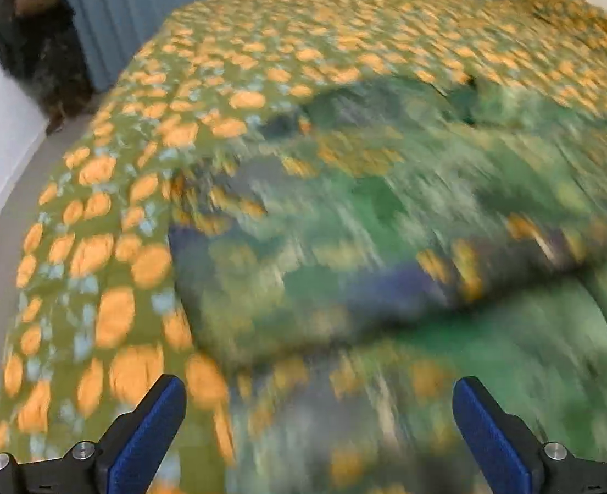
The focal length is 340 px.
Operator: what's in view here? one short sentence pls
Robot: A patterned piece of fabric lies on a floral-print cloth covering, with two gripper fingers at the bottom edge and a dark item in the top left corner.
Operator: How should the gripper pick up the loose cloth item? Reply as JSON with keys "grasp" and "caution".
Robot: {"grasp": "pinch a raised fold or edge of the cloth and lift slowly", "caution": "avoid grabbing the covering underneath along with it"}
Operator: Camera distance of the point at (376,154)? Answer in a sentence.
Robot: The point at (376,154) sits 250mm from the camera.
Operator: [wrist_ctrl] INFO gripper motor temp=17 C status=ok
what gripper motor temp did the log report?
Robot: 17 C
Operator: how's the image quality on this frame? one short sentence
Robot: It's noticeably blurred, especially across the middle, but bright enough to make out the main items.
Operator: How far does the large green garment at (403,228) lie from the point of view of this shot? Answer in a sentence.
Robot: Measured from the camera, the large green garment at (403,228) is 207mm away.
